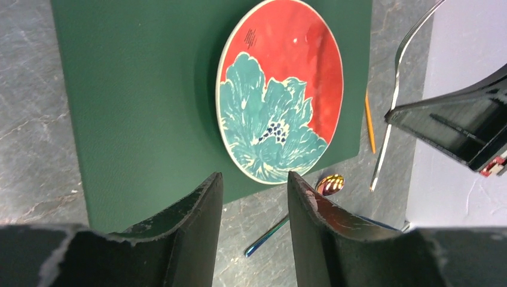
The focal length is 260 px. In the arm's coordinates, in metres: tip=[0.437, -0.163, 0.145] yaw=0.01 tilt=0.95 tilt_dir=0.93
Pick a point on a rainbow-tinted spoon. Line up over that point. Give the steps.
Rainbow-tinted spoon: pixel (330, 185)
Going straight down, the gripper lands at: (166, 144)
Error right in the picture ~ 0.266 m
Error up in the picture ~ -0.102 m
Picture right, in the arm's axes = (cos(yaw), sin(yaw)) = (cos(0.01), sin(0.01)) = (1.000, 0.010)
Picture up, in the arm's axes = (-sin(yaw), cos(yaw)) = (-0.010, 1.000)
Move = error right * picture right + error up * picture up = 0.266 * (1.000, 0.010) + (-0.102) * (-0.010, 1.000) = (0.267, -0.099) m
Goal = tip + move = (0.437, -0.163) + (0.267, -0.099) = (0.704, -0.262) m
Distance to move = sqrt(0.267**2 + (-0.099)**2) = 0.285 m
Lined up before the move (within 0.02 m)? 0.285 >= 0.02, so no
